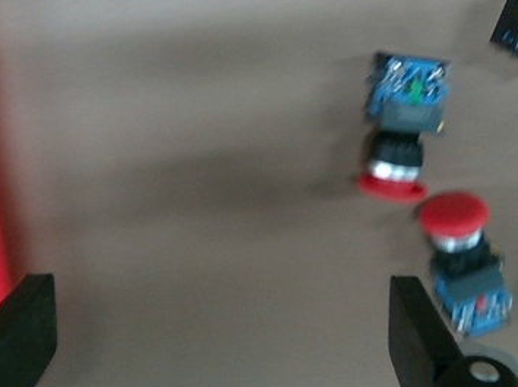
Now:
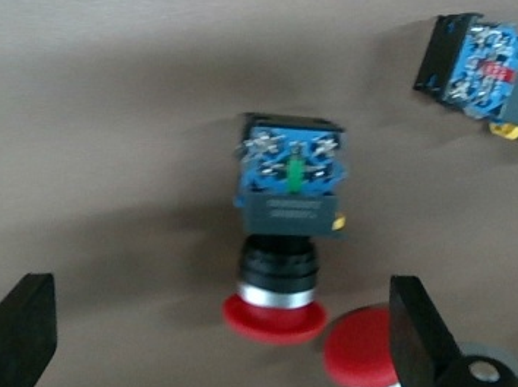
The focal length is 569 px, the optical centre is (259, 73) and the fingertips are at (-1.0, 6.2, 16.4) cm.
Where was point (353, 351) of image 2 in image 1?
[443, 214]
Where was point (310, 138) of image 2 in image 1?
[427, 67]
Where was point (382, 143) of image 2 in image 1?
[466, 77]
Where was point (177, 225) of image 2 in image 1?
[321, 128]
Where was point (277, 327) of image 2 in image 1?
[394, 193]
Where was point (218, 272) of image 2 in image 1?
[348, 160]
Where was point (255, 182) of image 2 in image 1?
[388, 96]
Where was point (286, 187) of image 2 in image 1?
[409, 100]
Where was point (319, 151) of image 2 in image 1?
[432, 76]
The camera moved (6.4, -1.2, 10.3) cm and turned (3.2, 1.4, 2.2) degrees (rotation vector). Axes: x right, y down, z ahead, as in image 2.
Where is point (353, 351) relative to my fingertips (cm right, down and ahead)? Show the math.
In image 1: (443, 214)
Lens distortion: small
Without the rotation = (443, 214) rotated by (-3.2, -1.4, -2.2) degrees = (436, 240)
Disparity in y = 240 - 351 = -111 px
Pixels from centre = 240 - 73 = 167 px
Depth = (focal length · move down - pixels from centre · move ahead) / disparity = (569 · (-1.2) - 167 · 10.3) / (-111) = (-682.8 - 1720.1) / (-111) = -2402.9 / (-111) = 21.6 cm
Right of the camera ≈ 3.6 cm
Down from the camera ≈ 10.7 cm
From the fingertips = (right, down, depth) - fingertips = (3.6, 10.7, 21.6) - (-1.0, 6.2, 16.4) = (4.6, 4.5, 5.2) cm
Between the fingers? no
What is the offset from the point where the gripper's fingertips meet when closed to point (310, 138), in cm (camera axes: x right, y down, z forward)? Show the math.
In image 1: (427, 67)
Lens distortion: small
Without the rotation = (427, 67) rotated by (-3.2, -1.4, -2.2) degrees = (412, 93)
Disparity in x = 412 - 310 = 102 px
Pixels from centre = 412 - 259 = 153 px
Depth = (focal length · move right - pixels from centre · move ahead) / disparity = (569 · 6.4 - 153 · 10.3) / 102 = (3641.6 - 1575.9) / 102 = 2065.7 / 102 = 20.3 cm
Right of the camera = (x - centre x) · depth / focal length = (310 - 259) · 20.3 / 569 = 1.8 cm
Down from the camera = (y - centre y) · depth / focal length = (138 - 73) · 20.3 / 569 = 2.3 cm
From the fingertips = (right, down, depth) - fingertips = (1.8, 2.3, 20.3) - (-1.0, 6.2, 16.4) = (2.8, -3.9, 3.9) cm
Between the fingers? no
